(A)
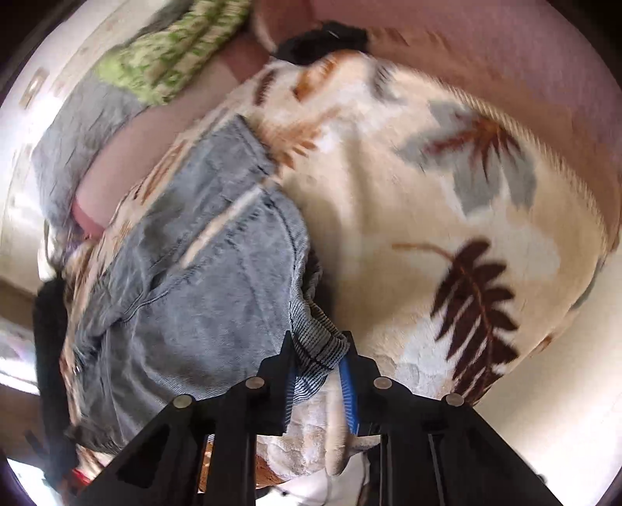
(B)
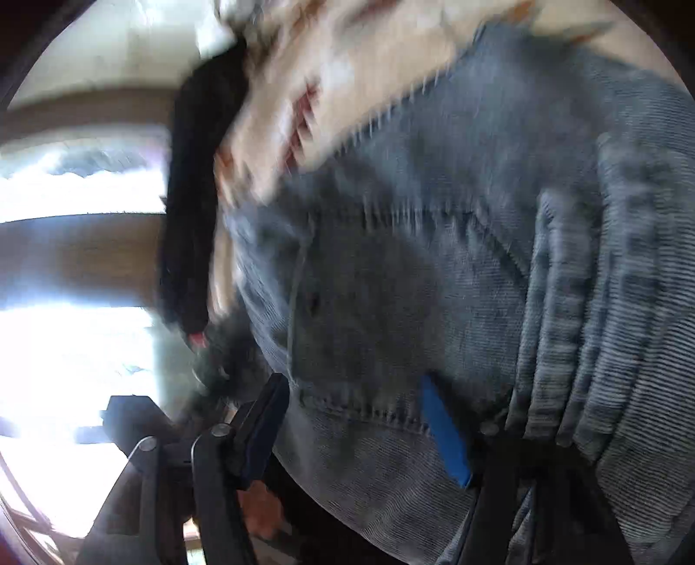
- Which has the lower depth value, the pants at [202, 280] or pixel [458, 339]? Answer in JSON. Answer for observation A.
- {"estimate": "pixel [458, 339]"}
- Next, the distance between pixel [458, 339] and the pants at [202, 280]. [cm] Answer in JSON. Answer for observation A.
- {"estimate_cm": 21.1}
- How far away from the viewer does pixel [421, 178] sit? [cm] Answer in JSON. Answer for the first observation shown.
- {"estimate_cm": 15.3}
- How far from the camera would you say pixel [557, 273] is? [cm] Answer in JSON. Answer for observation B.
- {"estimate_cm": 6.3}
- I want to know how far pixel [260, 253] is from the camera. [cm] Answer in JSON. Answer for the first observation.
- {"estimate_cm": 18.1}
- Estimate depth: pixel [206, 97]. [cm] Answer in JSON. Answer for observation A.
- {"estimate_cm": 44.1}
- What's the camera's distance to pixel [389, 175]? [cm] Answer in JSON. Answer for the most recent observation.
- {"estimate_cm": 11.8}
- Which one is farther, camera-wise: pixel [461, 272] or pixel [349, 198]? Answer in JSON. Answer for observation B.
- {"estimate": "pixel [349, 198]"}
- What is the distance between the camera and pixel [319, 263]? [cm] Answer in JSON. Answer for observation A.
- {"estimate_cm": 15.6}
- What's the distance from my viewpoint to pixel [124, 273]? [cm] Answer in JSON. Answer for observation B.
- {"estimate_cm": 71.4}
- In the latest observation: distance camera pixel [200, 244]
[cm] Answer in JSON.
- {"estimate_cm": 43.8}
